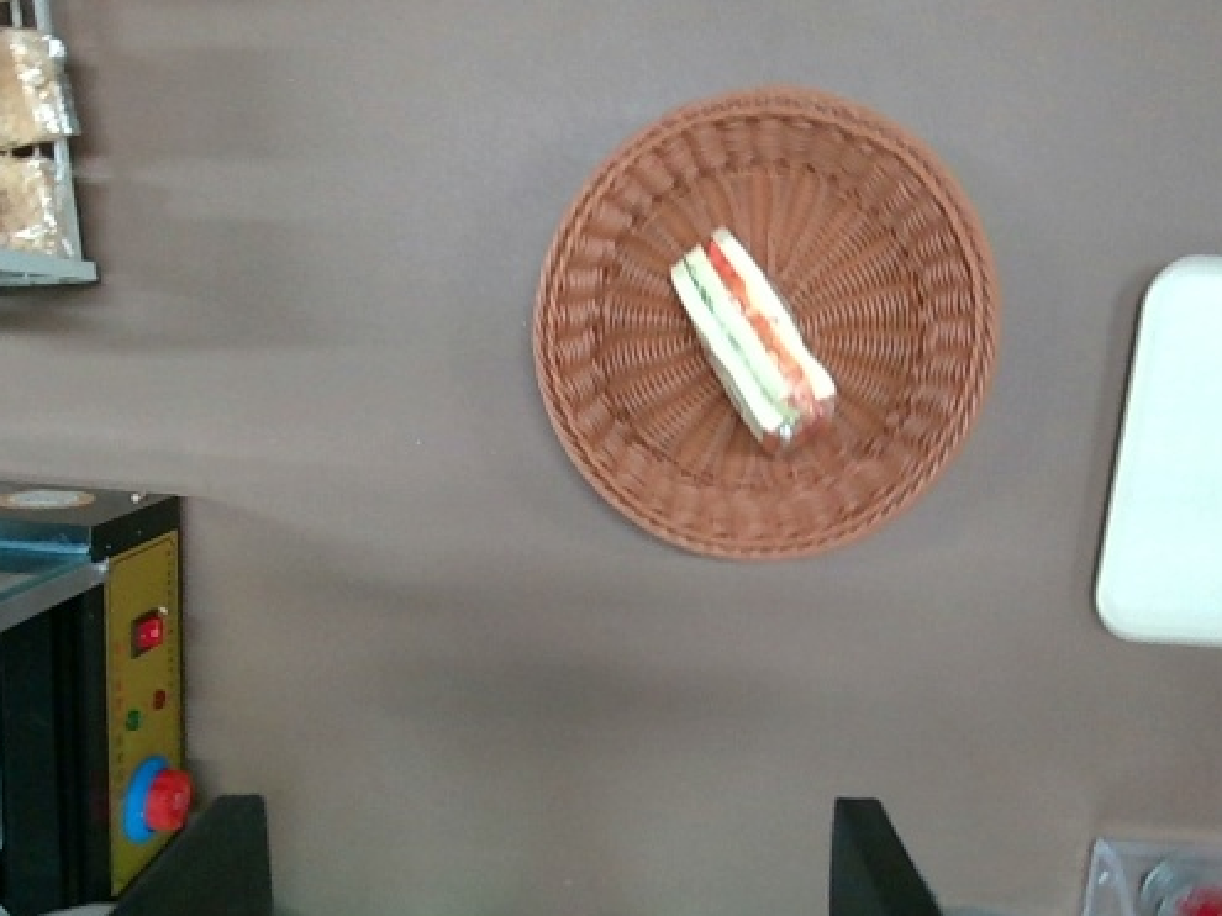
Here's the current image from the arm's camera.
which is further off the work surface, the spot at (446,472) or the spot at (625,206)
the spot at (625,206)
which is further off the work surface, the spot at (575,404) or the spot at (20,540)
the spot at (20,540)
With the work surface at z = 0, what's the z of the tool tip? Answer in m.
0.517m
